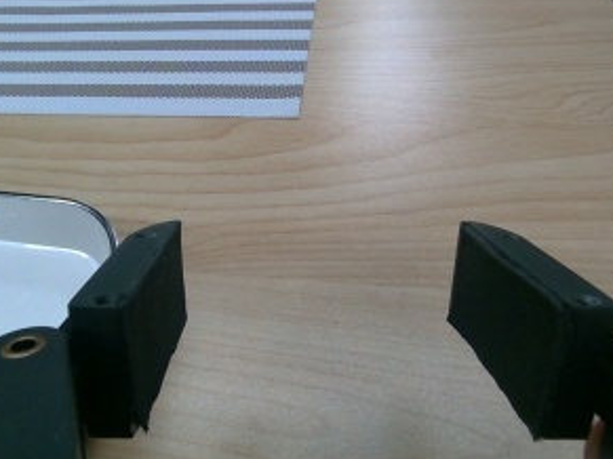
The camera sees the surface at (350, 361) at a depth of 5.5in.
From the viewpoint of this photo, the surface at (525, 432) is 5.0in away.
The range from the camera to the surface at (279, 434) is 5.0in.
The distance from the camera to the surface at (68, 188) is 7.5in.
